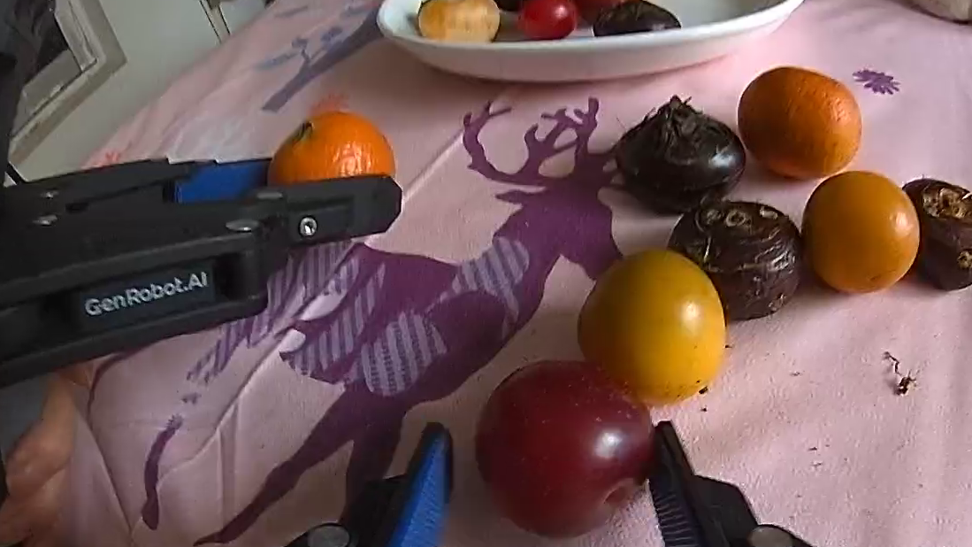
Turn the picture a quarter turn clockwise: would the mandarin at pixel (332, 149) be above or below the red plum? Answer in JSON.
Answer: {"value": "above"}
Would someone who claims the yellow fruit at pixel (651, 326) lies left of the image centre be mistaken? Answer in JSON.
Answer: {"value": "yes"}
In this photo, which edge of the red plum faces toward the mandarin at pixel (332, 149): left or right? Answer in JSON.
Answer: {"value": "left"}
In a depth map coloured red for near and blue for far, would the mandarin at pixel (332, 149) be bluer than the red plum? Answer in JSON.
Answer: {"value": "yes"}
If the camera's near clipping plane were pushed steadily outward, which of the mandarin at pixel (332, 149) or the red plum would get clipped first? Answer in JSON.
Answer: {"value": "the red plum"}
